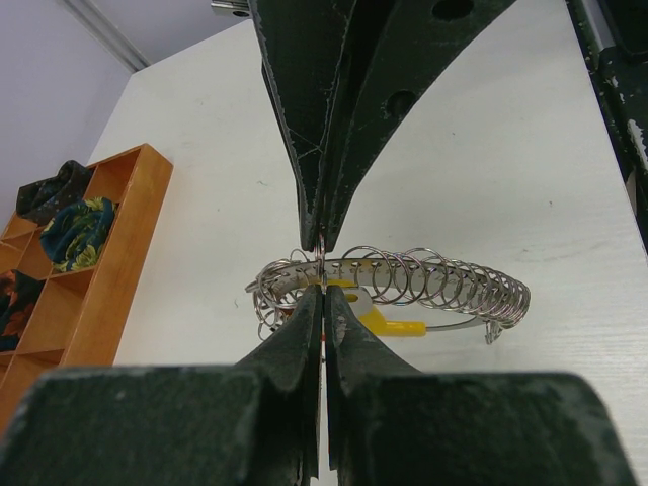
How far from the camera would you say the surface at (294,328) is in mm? 99
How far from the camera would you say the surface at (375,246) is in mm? 321
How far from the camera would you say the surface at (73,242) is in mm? 433
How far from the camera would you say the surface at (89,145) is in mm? 691
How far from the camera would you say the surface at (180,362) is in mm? 355
